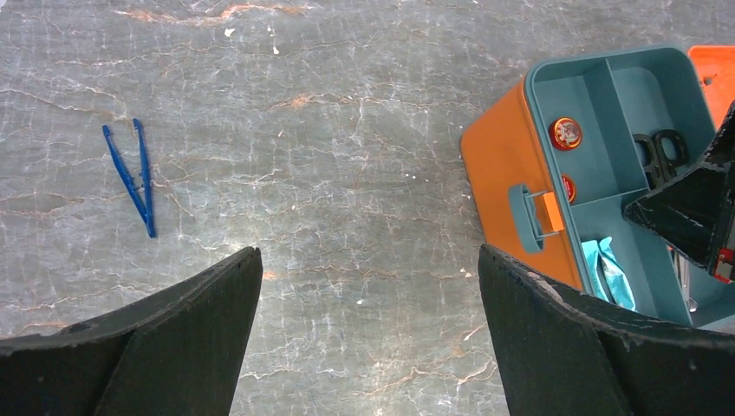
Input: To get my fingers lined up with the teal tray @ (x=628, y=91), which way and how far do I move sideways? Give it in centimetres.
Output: From here, 21.8 cm to the right.
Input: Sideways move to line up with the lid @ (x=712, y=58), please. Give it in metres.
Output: 0.331 m to the right or so.
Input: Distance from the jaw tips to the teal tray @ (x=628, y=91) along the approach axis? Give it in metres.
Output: Around 0.192 m to go.
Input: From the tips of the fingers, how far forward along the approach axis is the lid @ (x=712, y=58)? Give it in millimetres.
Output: Approximately 257 mm.
